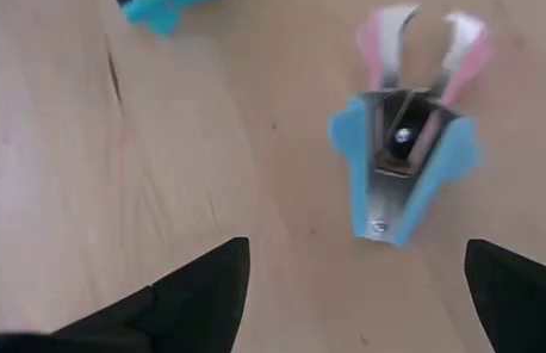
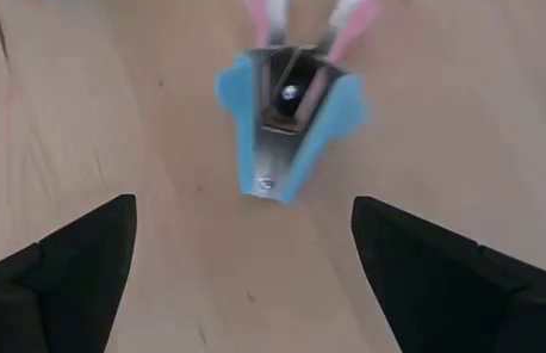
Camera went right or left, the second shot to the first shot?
Left.
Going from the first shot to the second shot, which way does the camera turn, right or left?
Right.
